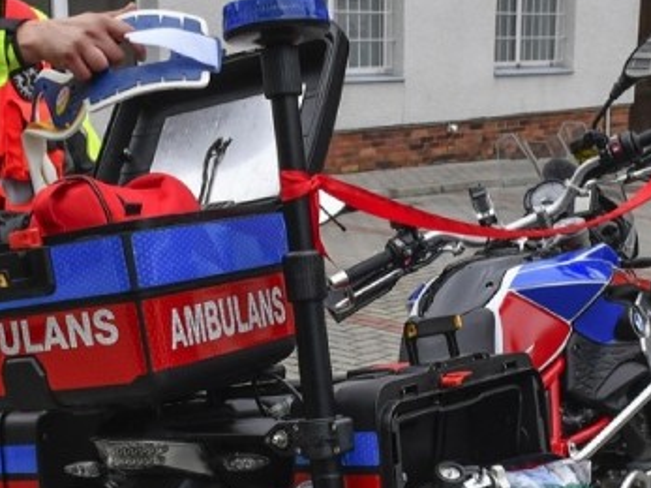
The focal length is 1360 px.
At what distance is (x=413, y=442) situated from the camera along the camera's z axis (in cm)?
254

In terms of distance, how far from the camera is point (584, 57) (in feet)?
59.4

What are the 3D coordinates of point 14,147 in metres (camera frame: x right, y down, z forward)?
(-0.68, -0.21, 2.92)

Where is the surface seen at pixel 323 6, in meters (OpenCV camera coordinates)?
(0.00, -0.37, 2.15)

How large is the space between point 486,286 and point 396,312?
512cm

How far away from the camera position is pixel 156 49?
2174 millimetres

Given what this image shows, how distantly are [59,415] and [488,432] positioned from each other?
0.87 m

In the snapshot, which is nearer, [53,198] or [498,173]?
[53,198]

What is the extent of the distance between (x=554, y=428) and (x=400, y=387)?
37.5 inches

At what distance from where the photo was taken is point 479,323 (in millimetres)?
3092

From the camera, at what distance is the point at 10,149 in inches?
114

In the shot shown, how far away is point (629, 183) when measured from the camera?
3601mm

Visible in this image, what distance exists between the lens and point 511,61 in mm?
17362

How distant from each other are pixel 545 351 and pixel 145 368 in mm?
1351

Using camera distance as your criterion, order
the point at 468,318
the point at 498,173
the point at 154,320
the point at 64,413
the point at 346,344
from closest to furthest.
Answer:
the point at 154,320 < the point at 64,413 < the point at 468,318 < the point at 498,173 < the point at 346,344

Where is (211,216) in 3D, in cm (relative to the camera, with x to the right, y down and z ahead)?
(-18, -4, 212)

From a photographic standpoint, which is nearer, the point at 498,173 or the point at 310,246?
the point at 310,246

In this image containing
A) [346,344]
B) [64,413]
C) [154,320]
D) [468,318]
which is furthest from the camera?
[346,344]

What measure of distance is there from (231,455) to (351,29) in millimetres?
13124

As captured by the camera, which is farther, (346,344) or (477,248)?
(346,344)

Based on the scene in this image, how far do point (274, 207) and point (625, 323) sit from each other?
150 centimetres

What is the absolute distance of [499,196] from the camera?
12.3ft

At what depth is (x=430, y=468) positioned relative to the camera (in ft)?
8.41
